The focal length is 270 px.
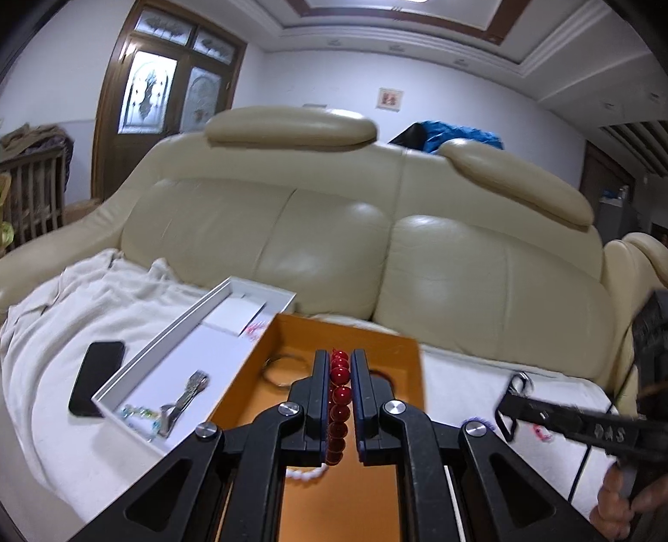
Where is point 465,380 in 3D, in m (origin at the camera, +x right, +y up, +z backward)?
(0.217, -0.176, -0.369)

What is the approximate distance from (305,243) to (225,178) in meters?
0.339

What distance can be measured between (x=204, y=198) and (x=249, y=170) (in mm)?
151

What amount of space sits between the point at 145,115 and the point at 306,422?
332.9 cm

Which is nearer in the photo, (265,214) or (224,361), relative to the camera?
(224,361)

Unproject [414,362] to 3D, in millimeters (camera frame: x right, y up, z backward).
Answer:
(106, -120, -323)

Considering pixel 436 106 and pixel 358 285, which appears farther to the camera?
pixel 436 106

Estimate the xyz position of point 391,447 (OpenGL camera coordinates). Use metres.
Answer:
(0.016, -0.050, -0.061)

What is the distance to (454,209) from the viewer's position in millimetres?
582

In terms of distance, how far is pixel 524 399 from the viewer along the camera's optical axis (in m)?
0.132

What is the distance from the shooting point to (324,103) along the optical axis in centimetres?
355.9

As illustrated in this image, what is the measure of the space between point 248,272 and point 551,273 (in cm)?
65.6

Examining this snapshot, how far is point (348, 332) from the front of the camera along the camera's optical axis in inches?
13.83

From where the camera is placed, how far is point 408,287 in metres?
0.489

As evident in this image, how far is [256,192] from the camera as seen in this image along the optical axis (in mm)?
596

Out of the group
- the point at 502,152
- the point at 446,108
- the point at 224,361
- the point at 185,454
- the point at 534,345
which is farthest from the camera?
the point at 446,108

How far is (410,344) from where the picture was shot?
0.340 m

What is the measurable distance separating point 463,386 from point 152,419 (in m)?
0.436

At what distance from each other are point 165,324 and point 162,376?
126 mm

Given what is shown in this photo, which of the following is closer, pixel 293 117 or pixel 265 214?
pixel 265 214

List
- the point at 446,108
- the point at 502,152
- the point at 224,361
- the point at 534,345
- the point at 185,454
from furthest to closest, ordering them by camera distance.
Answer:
1. the point at 446,108
2. the point at 502,152
3. the point at 534,345
4. the point at 224,361
5. the point at 185,454

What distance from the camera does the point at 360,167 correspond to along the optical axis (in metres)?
0.632

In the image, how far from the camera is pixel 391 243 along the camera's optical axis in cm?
54.0
